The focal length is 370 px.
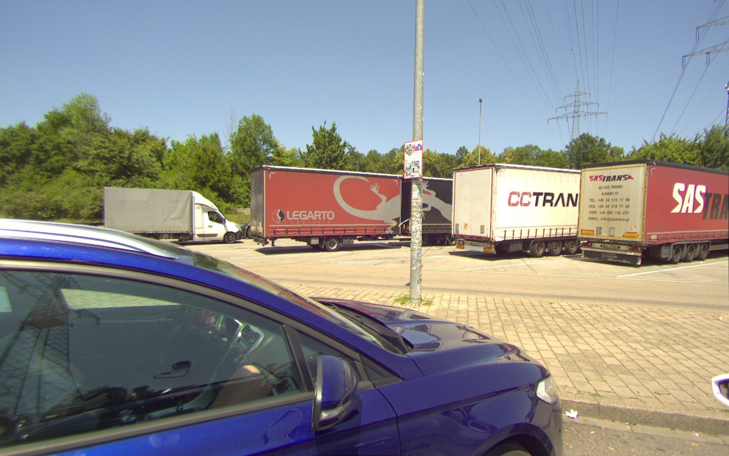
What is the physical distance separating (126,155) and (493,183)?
36.0 m

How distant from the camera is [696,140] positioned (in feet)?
120

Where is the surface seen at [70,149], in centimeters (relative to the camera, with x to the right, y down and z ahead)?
(-3378, -883, 4246)

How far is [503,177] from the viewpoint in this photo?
52.8 ft

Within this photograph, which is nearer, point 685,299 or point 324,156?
point 685,299

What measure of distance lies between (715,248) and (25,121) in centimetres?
6520

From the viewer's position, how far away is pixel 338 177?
19208 mm

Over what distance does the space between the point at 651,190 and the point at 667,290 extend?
714 centimetres

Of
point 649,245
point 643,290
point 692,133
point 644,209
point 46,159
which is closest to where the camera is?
point 643,290

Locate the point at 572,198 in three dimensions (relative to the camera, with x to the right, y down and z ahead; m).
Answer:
(10.26, -1.56, 18.71)

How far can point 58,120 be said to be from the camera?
43400 mm

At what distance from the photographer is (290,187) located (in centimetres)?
1790

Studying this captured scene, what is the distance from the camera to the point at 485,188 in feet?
52.6

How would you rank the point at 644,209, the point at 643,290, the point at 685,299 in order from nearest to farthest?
the point at 685,299, the point at 643,290, the point at 644,209

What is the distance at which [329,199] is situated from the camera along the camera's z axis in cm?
1900

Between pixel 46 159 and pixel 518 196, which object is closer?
pixel 518 196

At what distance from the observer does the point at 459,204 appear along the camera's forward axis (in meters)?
17.4

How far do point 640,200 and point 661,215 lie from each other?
180 cm

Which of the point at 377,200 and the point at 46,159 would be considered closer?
the point at 377,200

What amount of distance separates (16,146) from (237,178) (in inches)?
839

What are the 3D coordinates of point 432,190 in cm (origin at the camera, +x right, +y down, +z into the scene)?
(387, -230, 2231)

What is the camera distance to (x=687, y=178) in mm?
16114

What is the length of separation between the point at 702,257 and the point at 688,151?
2610cm
